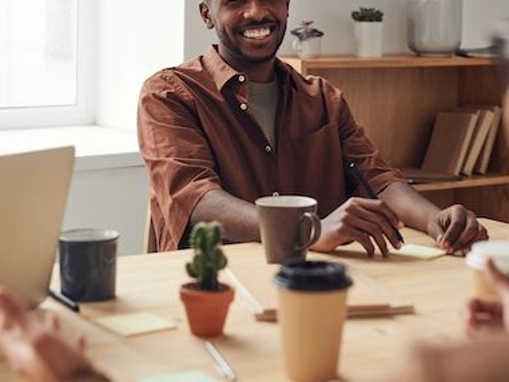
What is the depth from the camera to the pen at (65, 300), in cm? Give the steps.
Edges: (48, 291), (80, 310)
True span parallel to the image plane ≈ 5.7 cm
Apparent span = √((80 - 48)² + (310 - 291)²) = 37 px
Focal length ≈ 1130 px
Distance = focal length · true span / apparent span = 1130 · 5.7 / 37 = 174.1 cm
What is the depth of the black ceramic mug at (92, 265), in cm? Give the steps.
Edges: (88, 228), (88, 302)
True span parallel to the image plane ≈ 11.3 cm
Apparent span = 302 - 228 = 74 px
Distance = focal length · true span / apparent span = 1130 · 11.3 / 74 = 172.6 cm
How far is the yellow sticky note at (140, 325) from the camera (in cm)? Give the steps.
Edges: (94, 320), (176, 326)
True span parallel to the image plane ≈ 11.5 cm
Apparent span = √((176 - 94)² + (326 - 320)²) = 82 px
Distance = focal length · true span / apparent span = 1130 · 11.5 / 82 = 158.5 cm
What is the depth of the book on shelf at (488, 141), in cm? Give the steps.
Edges: (493, 106), (482, 174)
True span parallel to the image plane ≈ 24.9 cm
Apparent span = √((493 - 482)² + (174 - 106)²) = 69 px
Distance = focal length · true span / apparent span = 1130 · 24.9 / 69 = 407.8 cm
